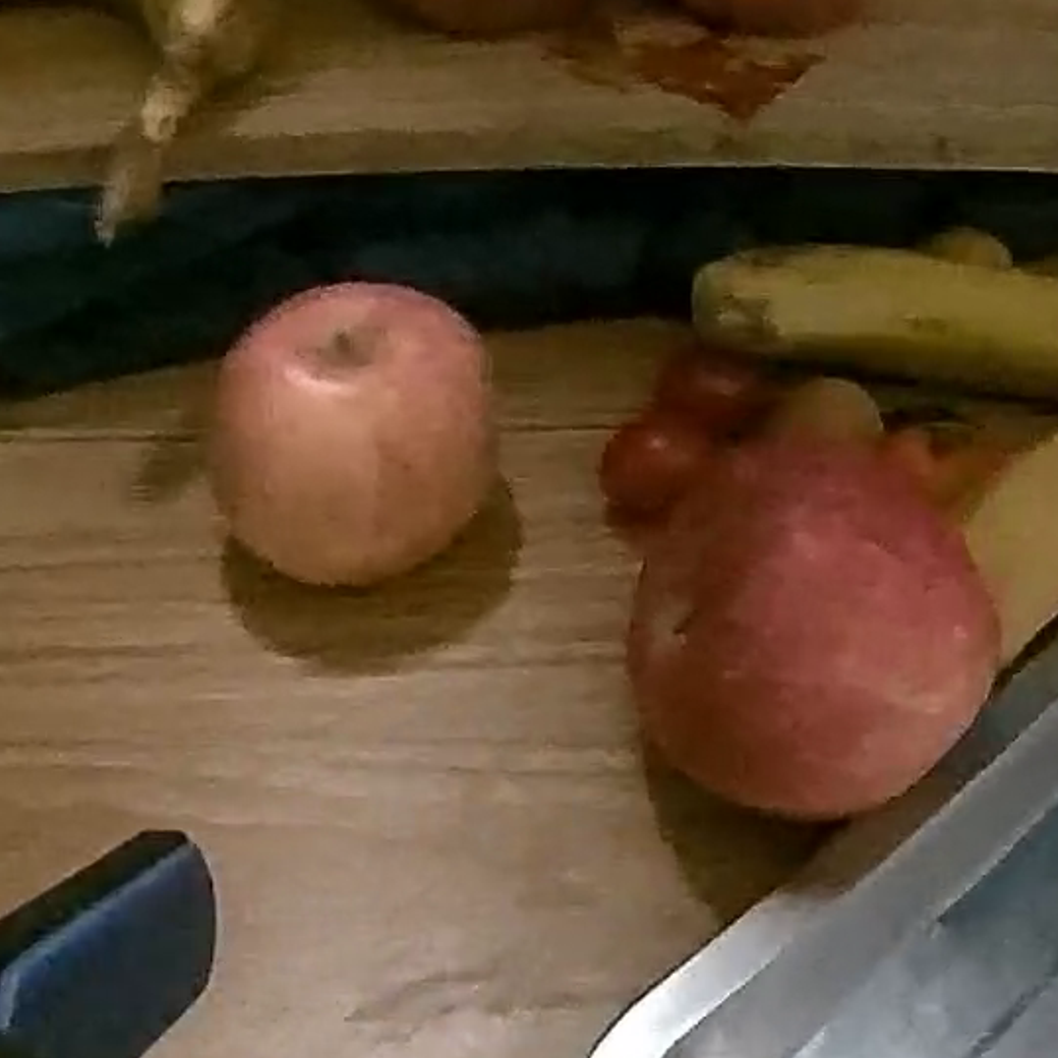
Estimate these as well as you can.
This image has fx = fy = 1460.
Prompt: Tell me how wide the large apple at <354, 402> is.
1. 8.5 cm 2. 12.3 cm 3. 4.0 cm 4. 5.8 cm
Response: 4. 5.8 cm

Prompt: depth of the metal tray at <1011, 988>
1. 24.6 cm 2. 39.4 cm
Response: 1. 24.6 cm

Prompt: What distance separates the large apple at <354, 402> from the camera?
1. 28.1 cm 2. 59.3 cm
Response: 1. 28.1 cm

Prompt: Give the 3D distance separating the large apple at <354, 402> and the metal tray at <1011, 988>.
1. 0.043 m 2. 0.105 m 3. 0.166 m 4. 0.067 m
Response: 3. 0.166 m

